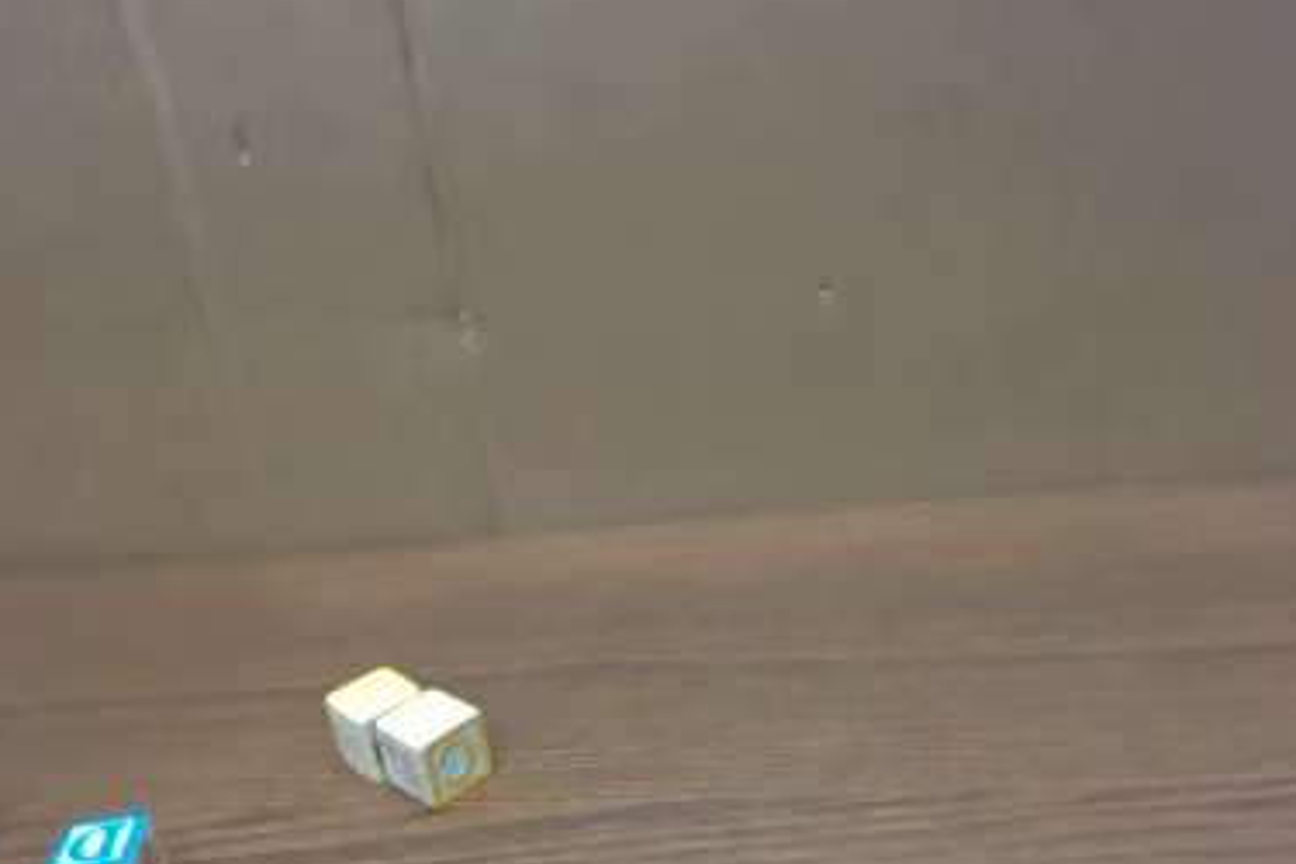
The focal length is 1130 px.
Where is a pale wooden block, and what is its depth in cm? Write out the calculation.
Pixel: (433, 734)
Endpoints: (387, 777), (482, 720)
Apparent size = √((482 - 387)² + (777 - 720)²) = 111 px
Real size ≈ 4.4 cm
Depth = focal length · real size / apparent size = 1130 · 4.4 / 111 = 44.8 cm
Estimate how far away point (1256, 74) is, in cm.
50.9
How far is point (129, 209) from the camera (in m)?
0.61
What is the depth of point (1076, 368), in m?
0.58
